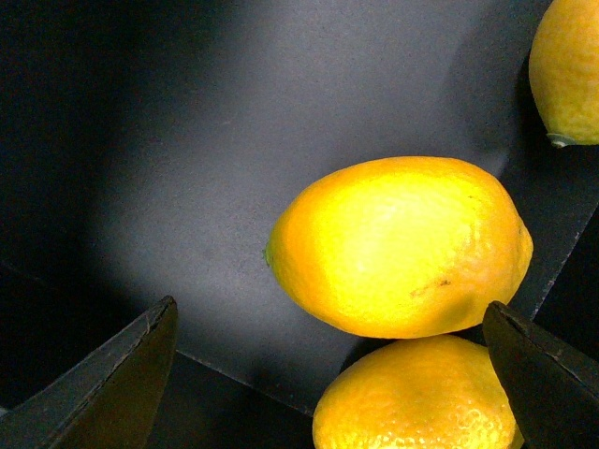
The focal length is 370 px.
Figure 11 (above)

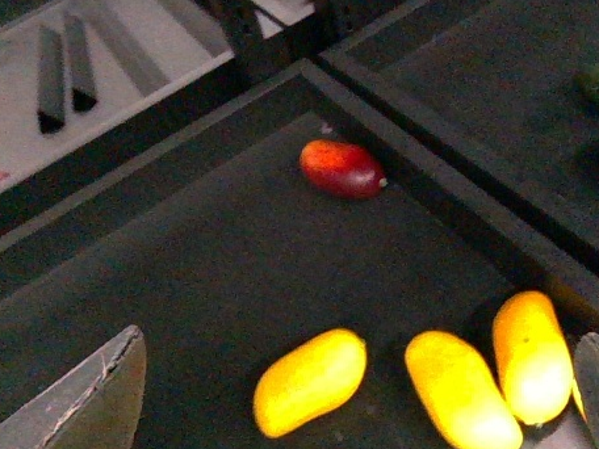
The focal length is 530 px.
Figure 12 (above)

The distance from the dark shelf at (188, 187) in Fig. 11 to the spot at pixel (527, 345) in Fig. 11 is 5.7 inches.
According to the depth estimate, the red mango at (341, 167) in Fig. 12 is 25.0 inches from the camera.
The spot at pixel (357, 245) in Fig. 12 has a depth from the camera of 24.0 inches.
